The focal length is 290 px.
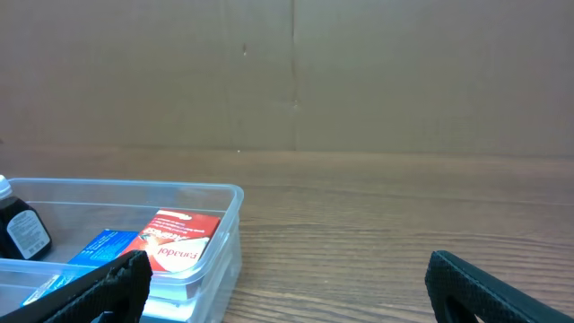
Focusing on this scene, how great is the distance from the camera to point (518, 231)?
371 mm

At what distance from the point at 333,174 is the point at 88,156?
57.0cm

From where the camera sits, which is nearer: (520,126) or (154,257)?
(154,257)

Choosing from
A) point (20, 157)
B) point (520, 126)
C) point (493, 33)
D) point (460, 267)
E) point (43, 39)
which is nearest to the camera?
point (460, 267)

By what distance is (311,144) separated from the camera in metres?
0.647

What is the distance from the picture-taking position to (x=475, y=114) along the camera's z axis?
0.561 meters

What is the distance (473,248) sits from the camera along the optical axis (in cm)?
34.8

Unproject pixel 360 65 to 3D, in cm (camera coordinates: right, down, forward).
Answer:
(14.9, -18.5, 56.4)

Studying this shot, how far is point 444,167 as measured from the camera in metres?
0.540

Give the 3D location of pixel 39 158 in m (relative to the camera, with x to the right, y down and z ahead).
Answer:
(-0.580, -0.004, 0.684)

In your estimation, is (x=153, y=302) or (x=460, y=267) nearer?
(x=460, y=267)

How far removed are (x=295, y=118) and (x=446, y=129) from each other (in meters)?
0.307

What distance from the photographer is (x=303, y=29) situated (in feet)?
1.823

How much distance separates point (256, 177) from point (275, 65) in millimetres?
233

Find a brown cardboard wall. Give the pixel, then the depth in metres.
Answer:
(296, 73), 0.591 metres

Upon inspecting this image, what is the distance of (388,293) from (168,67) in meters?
0.595

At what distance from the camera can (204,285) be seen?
0.237m

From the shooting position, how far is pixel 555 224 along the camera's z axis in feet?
1.245
